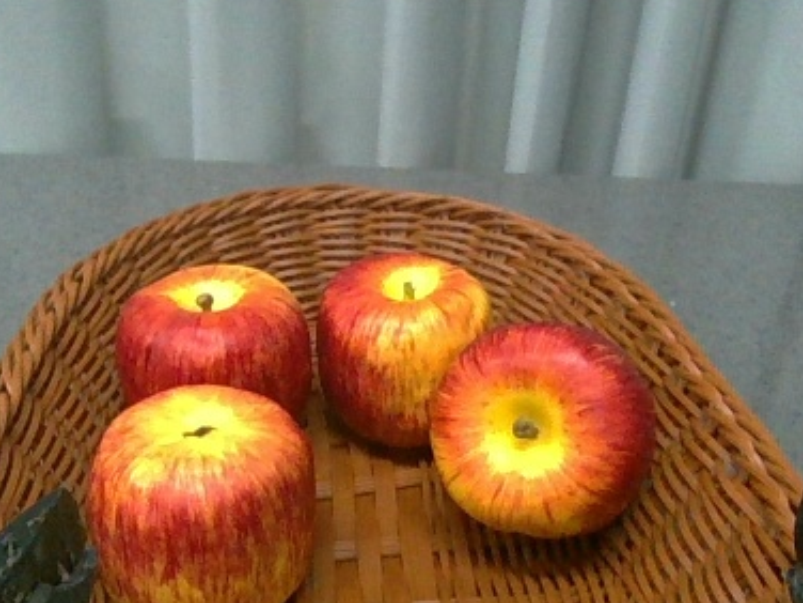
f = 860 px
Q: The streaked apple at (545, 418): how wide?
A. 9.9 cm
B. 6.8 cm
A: B
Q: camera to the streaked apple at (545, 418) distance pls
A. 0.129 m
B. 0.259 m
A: B
